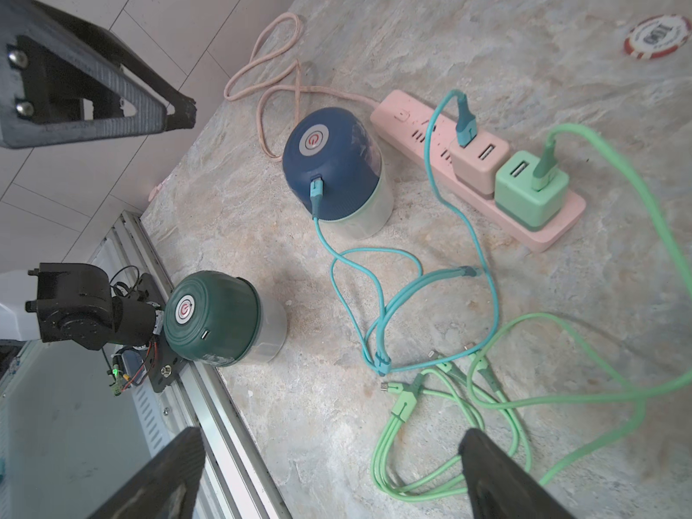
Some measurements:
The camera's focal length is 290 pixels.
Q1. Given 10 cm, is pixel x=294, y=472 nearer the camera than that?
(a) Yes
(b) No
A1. b

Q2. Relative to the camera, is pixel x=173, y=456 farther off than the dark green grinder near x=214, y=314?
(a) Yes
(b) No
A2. b

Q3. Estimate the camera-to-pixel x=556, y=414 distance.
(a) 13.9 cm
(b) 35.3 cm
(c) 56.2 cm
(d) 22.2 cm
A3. d

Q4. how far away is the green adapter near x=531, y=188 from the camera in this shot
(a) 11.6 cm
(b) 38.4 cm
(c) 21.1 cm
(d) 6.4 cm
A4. c

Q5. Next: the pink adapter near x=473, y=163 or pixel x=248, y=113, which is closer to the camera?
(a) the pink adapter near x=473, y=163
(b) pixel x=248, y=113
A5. a

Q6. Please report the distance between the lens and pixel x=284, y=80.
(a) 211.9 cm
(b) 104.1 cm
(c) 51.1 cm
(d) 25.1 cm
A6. c

